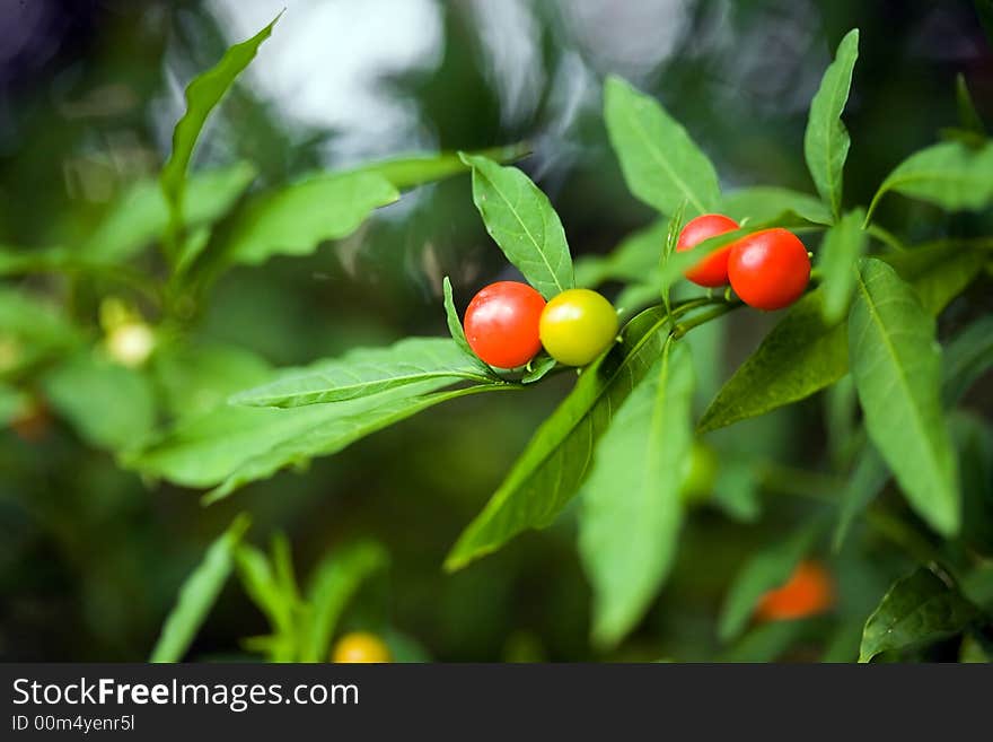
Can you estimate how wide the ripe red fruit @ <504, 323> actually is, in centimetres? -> 1.4 centimeters
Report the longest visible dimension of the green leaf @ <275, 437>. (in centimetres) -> 7.7 centimeters
